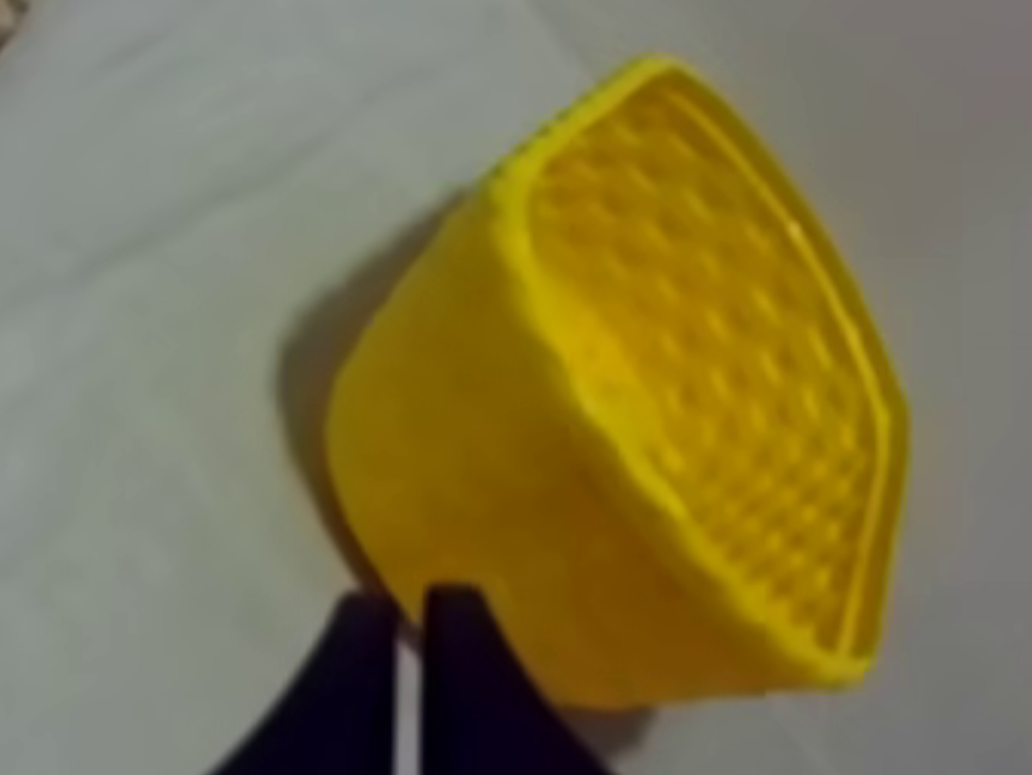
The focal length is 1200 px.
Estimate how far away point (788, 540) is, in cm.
41.7
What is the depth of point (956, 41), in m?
0.54
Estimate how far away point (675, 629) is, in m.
0.30
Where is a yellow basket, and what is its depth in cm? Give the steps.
Pixel: (519, 402)
Endpoints: (459, 210), (814, 683)
Apparent size = √((814 - 459)² + (683 - 210)²) = 591 px
Physical size ≈ 15.6 cm
Distance from the camera = focal length · physical size / apparent size = 1200 · 15.6 / 591 = 31.7 cm
